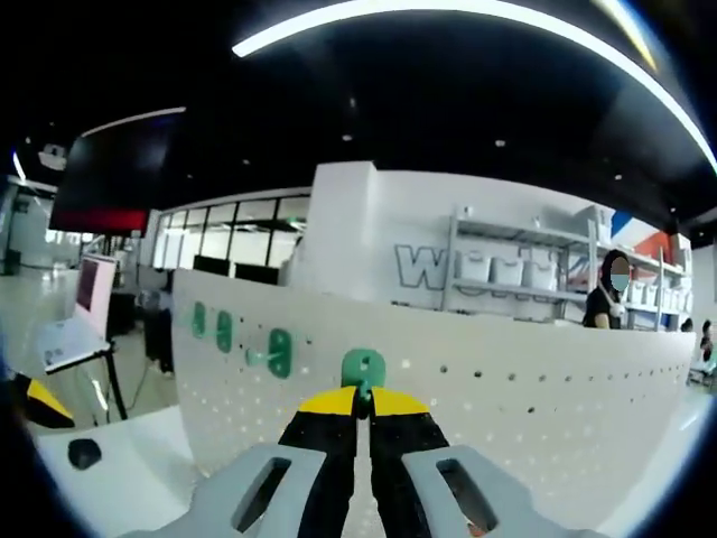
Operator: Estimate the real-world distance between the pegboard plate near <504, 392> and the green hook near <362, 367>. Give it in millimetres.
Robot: Just about 103 millimetres.
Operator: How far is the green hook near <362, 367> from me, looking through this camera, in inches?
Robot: Roughly 5.1 inches.
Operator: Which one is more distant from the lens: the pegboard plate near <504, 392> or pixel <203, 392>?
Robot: Pixel <203, 392> is the more distant one.
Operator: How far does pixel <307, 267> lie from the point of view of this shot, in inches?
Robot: 106.6 inches.
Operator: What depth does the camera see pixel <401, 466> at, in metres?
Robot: It's roughly 0.049 metres from the lens.
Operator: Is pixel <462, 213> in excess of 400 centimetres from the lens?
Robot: nope
